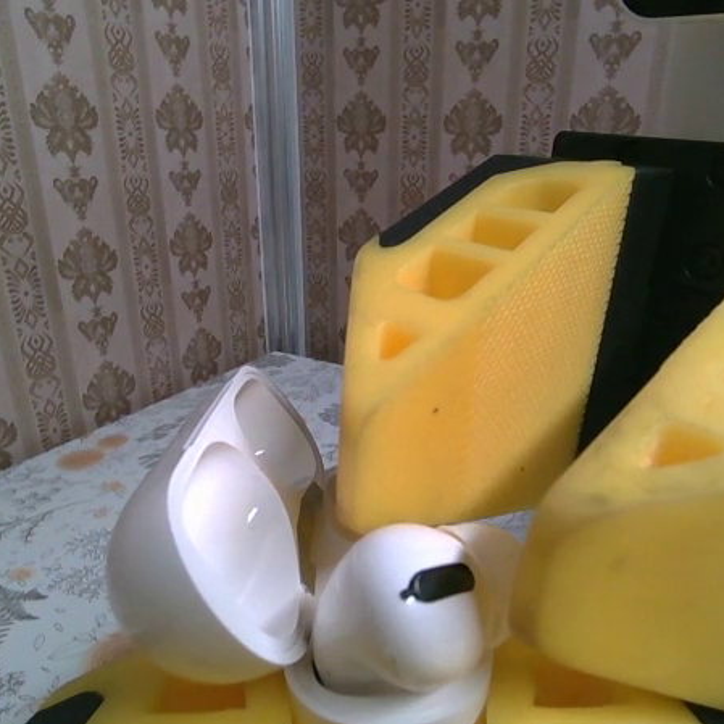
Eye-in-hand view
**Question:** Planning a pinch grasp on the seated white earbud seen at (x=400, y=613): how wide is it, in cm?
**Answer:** about 1.8 cm

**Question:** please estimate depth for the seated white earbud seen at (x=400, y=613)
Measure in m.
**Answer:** about 0.057 m

